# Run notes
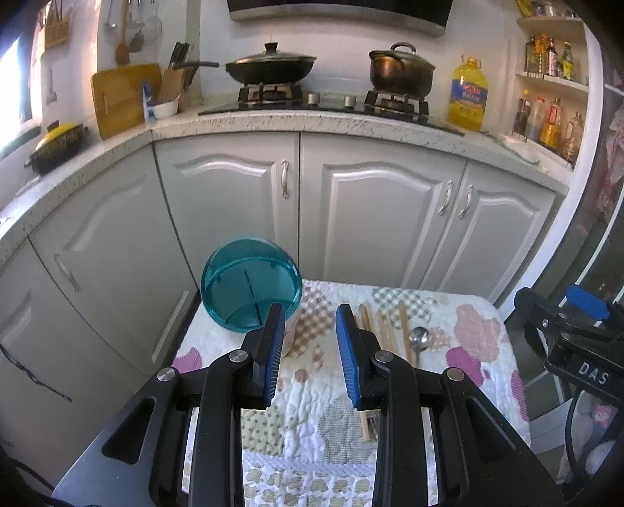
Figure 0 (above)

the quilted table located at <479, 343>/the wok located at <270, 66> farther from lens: the wok
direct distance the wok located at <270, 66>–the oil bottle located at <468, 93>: 79 cm
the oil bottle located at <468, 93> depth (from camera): 66 cm
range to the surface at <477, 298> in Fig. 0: 41 cm
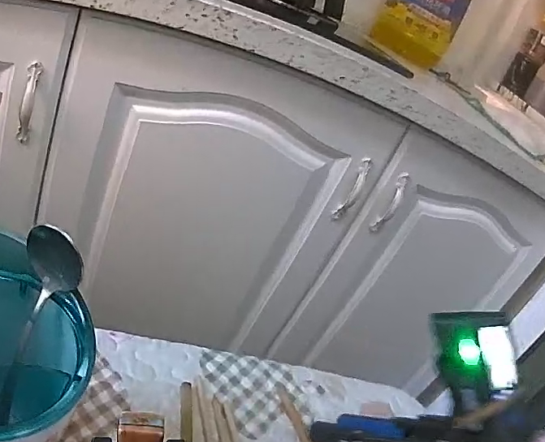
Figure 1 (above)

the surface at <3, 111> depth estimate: 54 cm
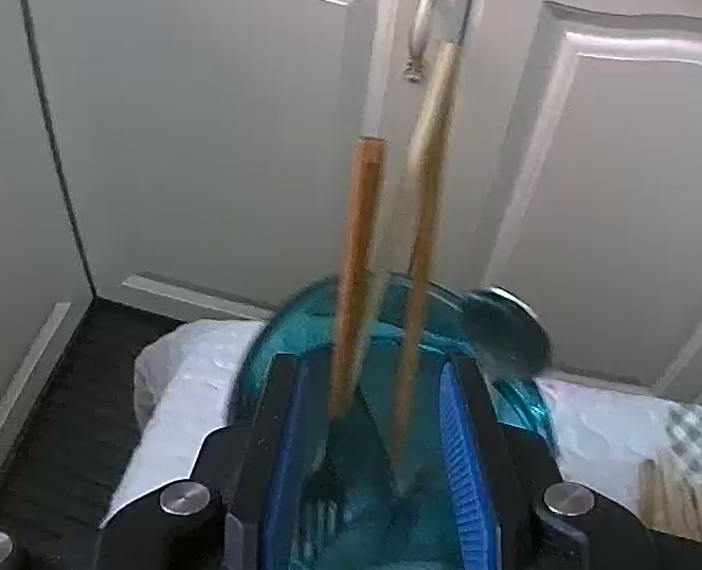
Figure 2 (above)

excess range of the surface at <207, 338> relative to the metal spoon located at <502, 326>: 17 cm
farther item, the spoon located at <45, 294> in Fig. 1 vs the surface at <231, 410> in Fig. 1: the surface at <231, 410> in Fig. 1
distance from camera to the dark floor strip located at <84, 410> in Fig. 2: 87 cm
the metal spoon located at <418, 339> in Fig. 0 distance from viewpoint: 34 cm
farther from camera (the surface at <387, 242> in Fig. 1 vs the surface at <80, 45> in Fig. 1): the surface at <387, 242> in Fig. 1
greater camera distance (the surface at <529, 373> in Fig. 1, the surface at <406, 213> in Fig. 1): the surface at <529, 373> in Fig. 1
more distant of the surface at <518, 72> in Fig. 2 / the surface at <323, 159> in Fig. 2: the surface at <323, 159> in Fig. 2
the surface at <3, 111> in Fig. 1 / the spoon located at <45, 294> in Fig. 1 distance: 38 cm
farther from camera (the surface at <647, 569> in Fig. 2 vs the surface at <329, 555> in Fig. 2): the surface at <329, 555> in Fig. 2
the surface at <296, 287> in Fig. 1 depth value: 83 cm
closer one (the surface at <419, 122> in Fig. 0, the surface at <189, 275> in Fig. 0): the surface at <419, 122> in Fig. 0
